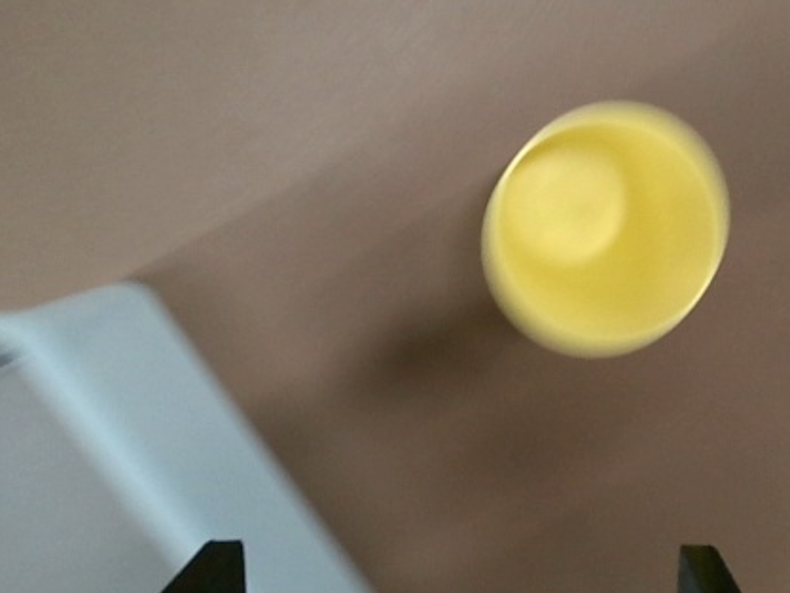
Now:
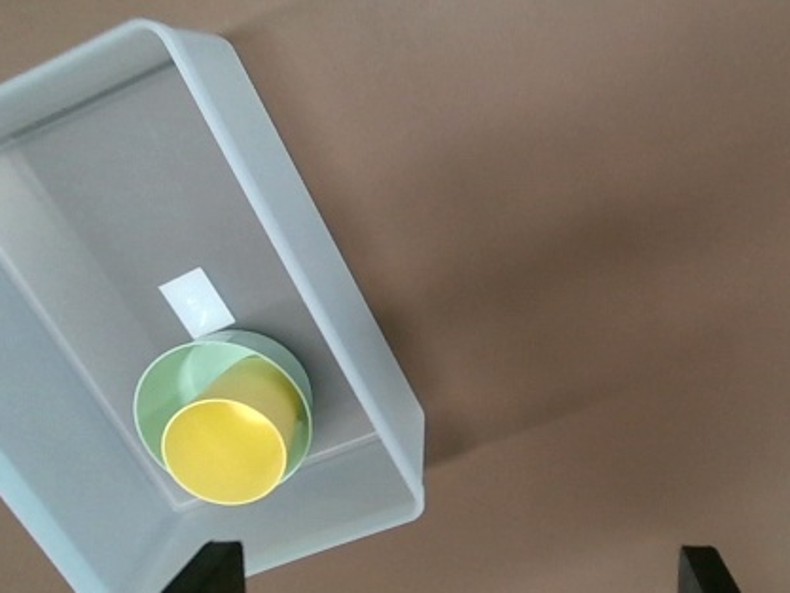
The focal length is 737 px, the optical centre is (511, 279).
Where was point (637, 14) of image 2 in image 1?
[739, 176]
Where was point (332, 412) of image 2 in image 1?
out of view
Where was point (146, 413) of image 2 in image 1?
out of view
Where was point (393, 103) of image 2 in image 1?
[403, 346]
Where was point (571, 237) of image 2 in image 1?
[678, 491]
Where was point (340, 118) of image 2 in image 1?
[326, 379]
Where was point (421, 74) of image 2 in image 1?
[441, 300]
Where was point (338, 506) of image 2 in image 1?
out of view
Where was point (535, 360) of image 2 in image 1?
out of view
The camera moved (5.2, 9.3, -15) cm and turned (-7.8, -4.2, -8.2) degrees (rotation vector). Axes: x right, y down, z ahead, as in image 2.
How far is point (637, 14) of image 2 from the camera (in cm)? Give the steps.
Match in image 1: (739, 176)
Lens distortion: small
With the camera's turn undone = (739, 176) rotated by (7.8, 4.2, 8.2) degrees = (827, 107)
Parallax in x = 827 - 637 = 190 px
Pixels from centre = 827 - 511 = 316 px
Depth = (focal length * move right - pixels from centre * move ahead) / parallax = (737 * 5.2 - 316 * (-15)) / 190 = (3832.4 - (-4740)) / 190 = 8572.4 / 190 = 45.1 cm
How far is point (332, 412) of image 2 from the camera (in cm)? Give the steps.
Match in image 1: out of view, so can't triangulate
Depth ≈ 54.7 cm
